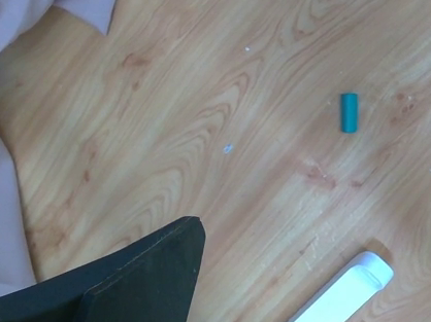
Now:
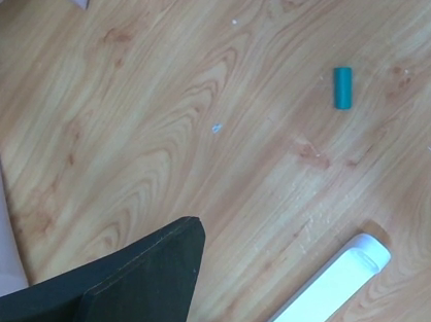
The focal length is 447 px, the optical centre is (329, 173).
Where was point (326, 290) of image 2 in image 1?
[330, 306]
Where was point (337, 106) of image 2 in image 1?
[343, 129]
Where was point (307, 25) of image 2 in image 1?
[316, 53]
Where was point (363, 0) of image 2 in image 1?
[369, 31]
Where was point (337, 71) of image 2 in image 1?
[344, 97]
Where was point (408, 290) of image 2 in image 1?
[410, 307]
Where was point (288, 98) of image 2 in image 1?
[297, 121]
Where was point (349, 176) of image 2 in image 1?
[354, 196]
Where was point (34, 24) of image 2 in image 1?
[56, 48]
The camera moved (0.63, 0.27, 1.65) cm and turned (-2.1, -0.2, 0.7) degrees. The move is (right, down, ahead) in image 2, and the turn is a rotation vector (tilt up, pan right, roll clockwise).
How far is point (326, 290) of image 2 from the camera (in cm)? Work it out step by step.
In image 1: (330, 306)
Lens distortion: small
Corrected for the turn = (330, 306) rotated by (2.1, 0.2, -0.7) degrees = (333, 288)
Disparity in x = 333 - 326 = 7 px, too small to triangulate
Estimated depth ≈ 35.2 cm
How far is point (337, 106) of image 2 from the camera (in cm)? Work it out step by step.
In image 1: (343, 129)
Lens distortion: small
Corrected for the turn = (343, 129) rotated by (2.1, 0.2, -0.7) degrees = (344, 112)
Disparity in x = 344 - 337 = 7 px, too small to triangulate
Estimated depth ≈ 33.1 cm
